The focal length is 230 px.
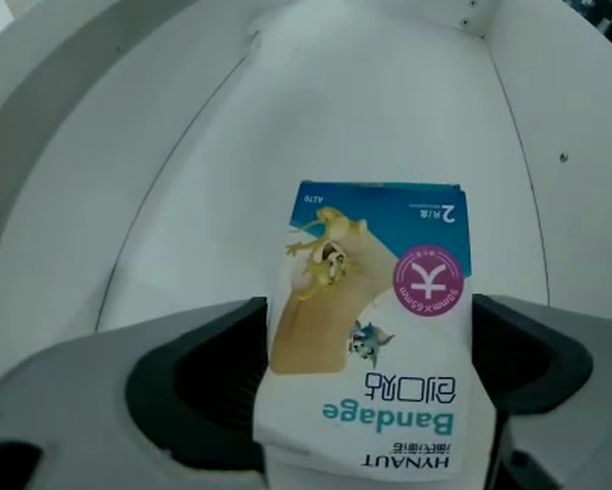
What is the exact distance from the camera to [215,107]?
0.556 feet

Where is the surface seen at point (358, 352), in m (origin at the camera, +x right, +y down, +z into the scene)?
(0.020, 0.046, 0.097)

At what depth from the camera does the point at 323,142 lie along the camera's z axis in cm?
14.6

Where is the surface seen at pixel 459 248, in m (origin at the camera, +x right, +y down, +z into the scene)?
(0.064, 0.004, 0.086)

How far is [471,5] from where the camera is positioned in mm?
141

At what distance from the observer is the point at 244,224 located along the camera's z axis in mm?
136

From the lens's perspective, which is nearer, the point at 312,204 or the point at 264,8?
the point at 312,204

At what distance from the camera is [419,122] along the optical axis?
14.1cm

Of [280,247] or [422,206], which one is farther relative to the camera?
[280,247]

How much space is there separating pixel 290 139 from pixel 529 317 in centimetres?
16.2

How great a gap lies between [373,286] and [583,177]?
13.8cm

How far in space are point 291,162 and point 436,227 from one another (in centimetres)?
9.8

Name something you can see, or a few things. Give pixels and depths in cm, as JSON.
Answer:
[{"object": "small bandage packet", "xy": [373, 324], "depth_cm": 9.5}]

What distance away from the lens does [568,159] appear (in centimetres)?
7.7

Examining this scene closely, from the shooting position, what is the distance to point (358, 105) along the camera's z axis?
0.501ft

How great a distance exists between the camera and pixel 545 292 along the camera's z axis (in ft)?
0.313

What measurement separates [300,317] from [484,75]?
0.282m
